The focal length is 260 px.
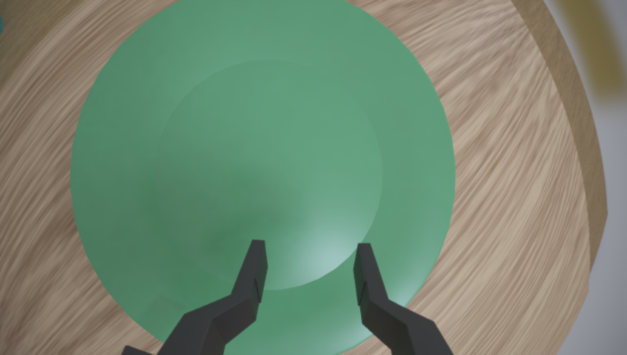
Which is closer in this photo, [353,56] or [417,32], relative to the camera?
[353,56]

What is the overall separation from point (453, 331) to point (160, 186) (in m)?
0.270

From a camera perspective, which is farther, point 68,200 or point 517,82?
point 517,82

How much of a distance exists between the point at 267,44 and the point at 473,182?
0.194 metres

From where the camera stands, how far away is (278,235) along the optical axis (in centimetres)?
14.6

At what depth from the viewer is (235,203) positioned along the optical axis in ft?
0.460

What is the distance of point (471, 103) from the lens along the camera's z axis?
194mm

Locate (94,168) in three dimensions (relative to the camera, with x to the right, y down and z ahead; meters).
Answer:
(-0.123, -0.005, 0.107)

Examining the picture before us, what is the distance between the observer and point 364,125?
0.528 feet

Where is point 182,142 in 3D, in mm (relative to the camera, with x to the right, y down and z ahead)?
(-75, -20, 133)

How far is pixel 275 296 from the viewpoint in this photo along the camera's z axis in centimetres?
14.4

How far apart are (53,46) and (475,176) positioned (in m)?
0.363

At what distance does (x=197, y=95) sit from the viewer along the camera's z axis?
5.31 inches

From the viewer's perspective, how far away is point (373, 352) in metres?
0.167

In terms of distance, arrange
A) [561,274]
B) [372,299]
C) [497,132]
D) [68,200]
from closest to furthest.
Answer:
[372,299] → [68,200] → [497,132] → [561,274]

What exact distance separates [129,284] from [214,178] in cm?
8.1

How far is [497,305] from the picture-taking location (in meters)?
0.208

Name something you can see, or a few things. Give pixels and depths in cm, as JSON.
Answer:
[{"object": "plate", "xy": [265, 162], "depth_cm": 14.5}]
